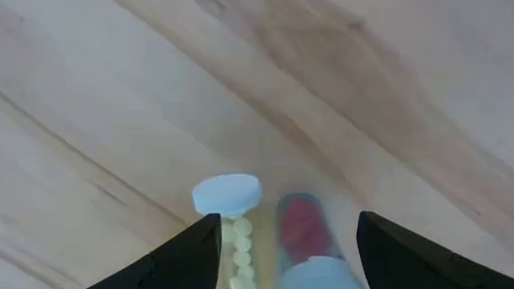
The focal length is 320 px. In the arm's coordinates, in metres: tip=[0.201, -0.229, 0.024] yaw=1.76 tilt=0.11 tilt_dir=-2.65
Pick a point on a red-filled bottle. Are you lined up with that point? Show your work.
Red-filled bottle: pixel (304, 239)
Spot straight below the gripper: (290, 226)
Gap right in the image ≈ 0.004 m
Gap up in the image ≈ -0.004 m
Image right, in the arm's axes = (cos(yaw), sin(yaw)) = (cos(1.76), sin(1.76)) = (-0.188, 0.982)
Image up, in the arm's axes = (-sin(yaw), cos(yaw)) = (-0.982, -0.188)
Move = gap right × image right + gap up × image up = 0.004 × (-0.188, 0.982) + (-0.004) × (-0.982, -0.188) = (0.003, 0.005) m
Goal = tip + move = (0.201, -0.229) + (0.003, 0.005) = (0.204, -0.224) m
Length of the move = √(0.003² + 0.005²) = 0.006 m
Lined up (within 0.02 m)? 0.006 < 0.02, so yes
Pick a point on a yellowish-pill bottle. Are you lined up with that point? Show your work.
Yellowish-pill bottle: pixel (235, 244)
Spot straight below the gripper: (290, 226)
Gap right in the image ≈ -0.022 m
Gap up in the image ≈ -0.021 m
Image right, in the arm's axes = (cos(yaw), sin(yaw)) = (cos(1.76), sin(1.76)) = (-0.188, 0.982)
Image up, in the arm's axes = (-sin(yaw), cos(yaw)) = (-0.982, -0.188)
Move = gap right × image right + gap up × image up = -0.022 × (-0.188, 0.982) + (-0.021) × (-0.982, -0.188) = (0.025, -0.018) m
Goal = tip + move = (0.201, -0.229) + (0.025, -0.018) = (0.226, -0.247) m
Length of the move = √(0.025² + (-0.018)²) = 0.031 m
Lined up (within 0.02 m)? 0.031 ≥ 0.02, so no
